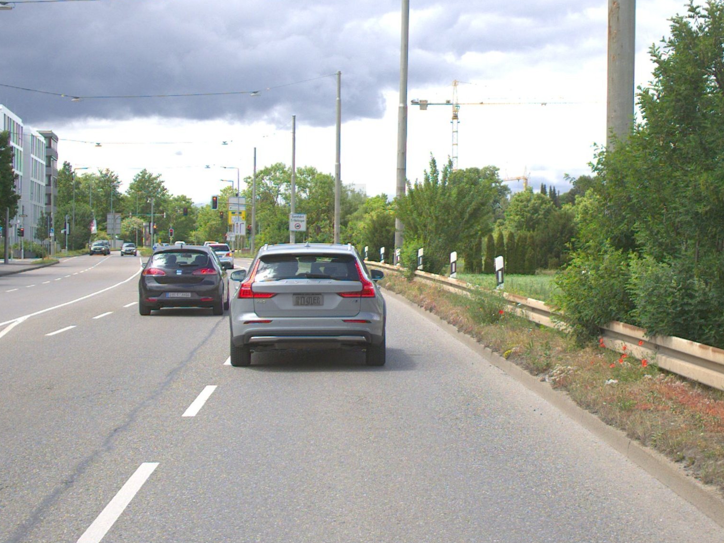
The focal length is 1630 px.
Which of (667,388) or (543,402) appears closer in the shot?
(667,388)

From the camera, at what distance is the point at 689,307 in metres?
14.0

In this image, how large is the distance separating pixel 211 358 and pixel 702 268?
28.2ft

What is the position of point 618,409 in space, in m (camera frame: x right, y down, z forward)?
(2.01, 1.08, 12.84)

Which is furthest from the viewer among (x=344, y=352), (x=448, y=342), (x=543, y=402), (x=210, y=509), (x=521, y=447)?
(x=448, y=342)

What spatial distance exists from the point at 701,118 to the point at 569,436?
3.03 m

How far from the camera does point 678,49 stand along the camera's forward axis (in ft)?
44.7

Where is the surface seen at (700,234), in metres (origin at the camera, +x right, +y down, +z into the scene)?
(2.93, -0.32, 14.11)

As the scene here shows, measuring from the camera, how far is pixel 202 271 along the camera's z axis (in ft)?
107

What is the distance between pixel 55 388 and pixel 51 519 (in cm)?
802

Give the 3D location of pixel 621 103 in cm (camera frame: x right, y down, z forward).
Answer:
(278, -178, 1745)

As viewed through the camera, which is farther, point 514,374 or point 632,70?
point 514,374

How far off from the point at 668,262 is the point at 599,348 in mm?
2587

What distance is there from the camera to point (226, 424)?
13549 mm

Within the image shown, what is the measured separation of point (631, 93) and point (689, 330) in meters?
4.26

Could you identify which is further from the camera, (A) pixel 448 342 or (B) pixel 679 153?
(A) pixel 448 342

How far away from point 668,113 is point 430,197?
94.6ft

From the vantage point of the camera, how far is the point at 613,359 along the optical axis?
16630 millimetres

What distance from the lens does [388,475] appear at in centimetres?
1072

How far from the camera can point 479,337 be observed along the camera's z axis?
24067 mm

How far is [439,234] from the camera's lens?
42.6 metres

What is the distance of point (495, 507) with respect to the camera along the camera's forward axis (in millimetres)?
9380

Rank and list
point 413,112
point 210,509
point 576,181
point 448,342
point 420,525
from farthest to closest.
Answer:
point 413,112 > point 448,342 > point 576,181 > point 210,509 > point 420,525
